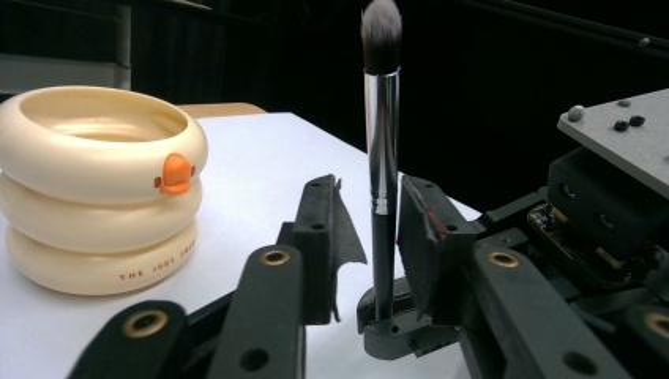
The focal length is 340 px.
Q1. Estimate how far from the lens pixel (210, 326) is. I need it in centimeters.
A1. 6.6 centimeters.

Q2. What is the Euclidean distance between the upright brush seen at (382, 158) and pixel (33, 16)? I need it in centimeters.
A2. 170.1 centimeters.

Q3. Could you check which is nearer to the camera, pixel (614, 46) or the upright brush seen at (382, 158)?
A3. The upright brush seen at (382, 158).

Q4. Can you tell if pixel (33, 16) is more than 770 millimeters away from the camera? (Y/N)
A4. Y.

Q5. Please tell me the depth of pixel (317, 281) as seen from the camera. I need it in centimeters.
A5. 7.8 centimeters.

